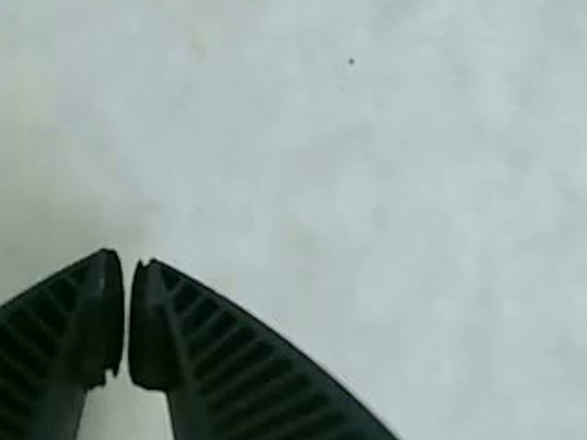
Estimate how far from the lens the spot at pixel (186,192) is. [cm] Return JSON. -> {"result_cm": 17.0}
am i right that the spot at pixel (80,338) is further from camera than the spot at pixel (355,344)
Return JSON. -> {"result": false}
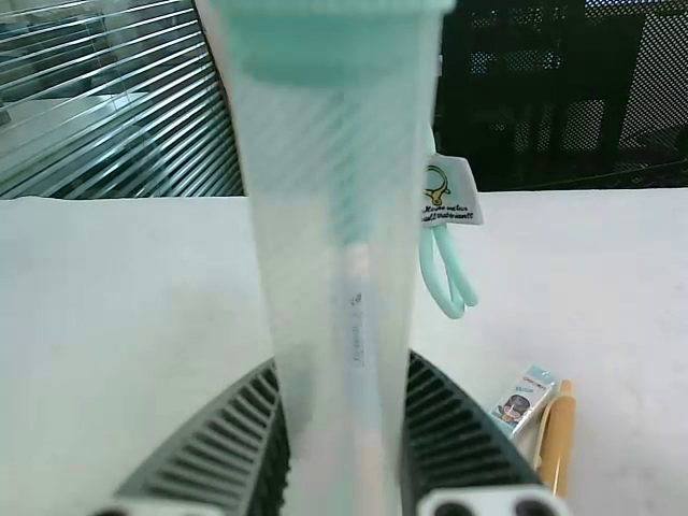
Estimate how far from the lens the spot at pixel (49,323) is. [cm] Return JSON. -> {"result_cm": 37.8}
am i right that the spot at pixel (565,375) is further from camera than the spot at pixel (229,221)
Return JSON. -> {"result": false}
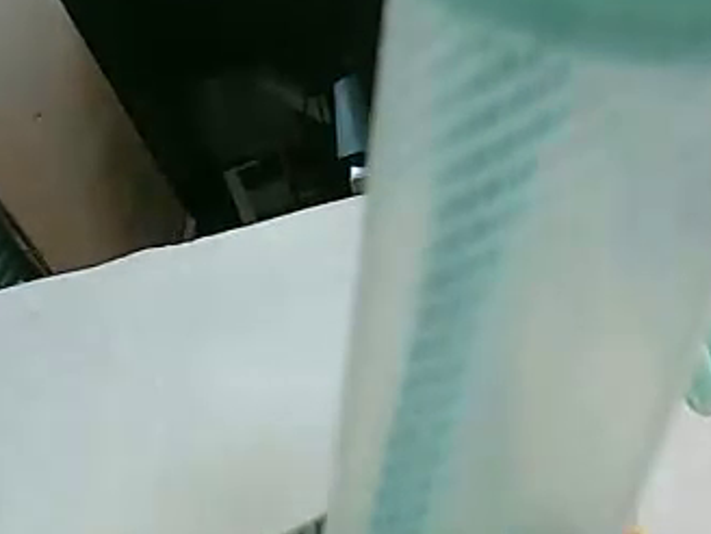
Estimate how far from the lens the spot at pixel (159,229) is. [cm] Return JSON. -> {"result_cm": 169.4}
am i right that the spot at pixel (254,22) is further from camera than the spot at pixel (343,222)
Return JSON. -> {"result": true}
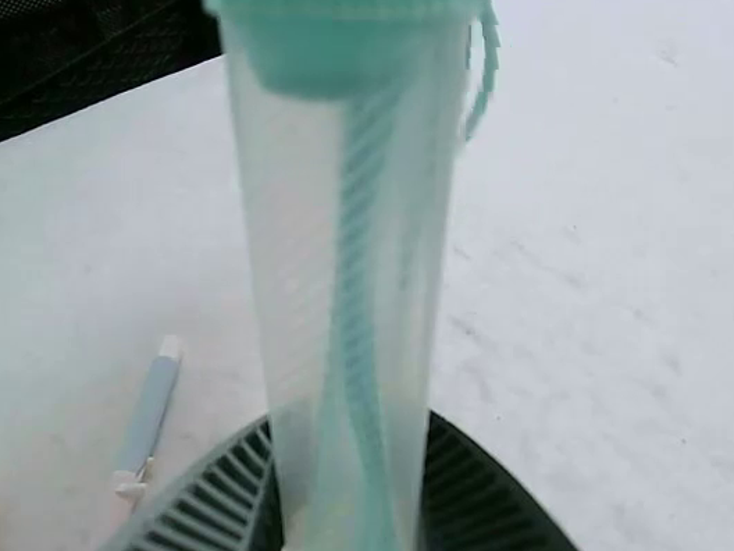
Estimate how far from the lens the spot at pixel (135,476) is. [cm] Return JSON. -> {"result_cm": 26.8}
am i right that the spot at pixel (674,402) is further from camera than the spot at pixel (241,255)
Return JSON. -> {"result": false}
